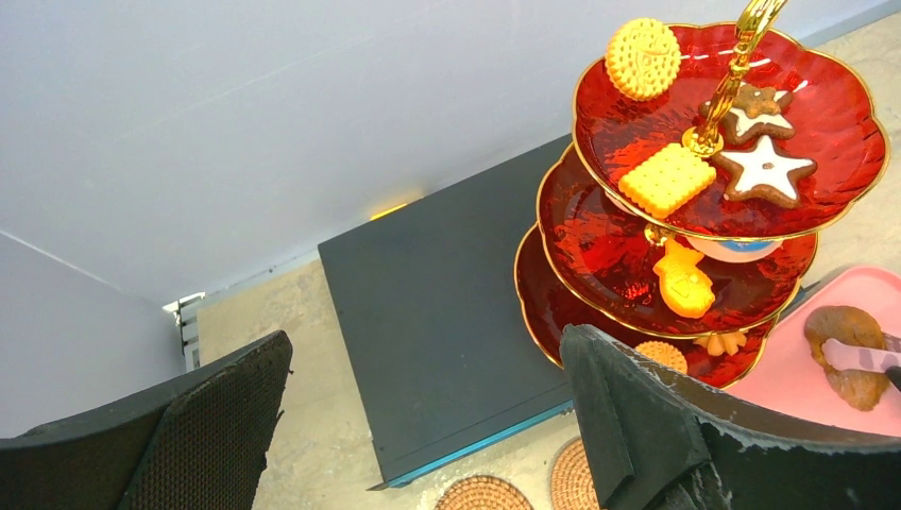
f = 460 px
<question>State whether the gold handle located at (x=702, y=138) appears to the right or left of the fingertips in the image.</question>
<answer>right</answer>
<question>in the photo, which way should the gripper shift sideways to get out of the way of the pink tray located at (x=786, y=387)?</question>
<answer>left</answer>
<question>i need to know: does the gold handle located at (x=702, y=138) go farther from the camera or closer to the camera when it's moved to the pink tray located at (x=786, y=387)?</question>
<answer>farther</answer>
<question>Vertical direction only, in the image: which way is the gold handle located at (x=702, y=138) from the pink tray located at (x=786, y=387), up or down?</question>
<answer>up</answer>
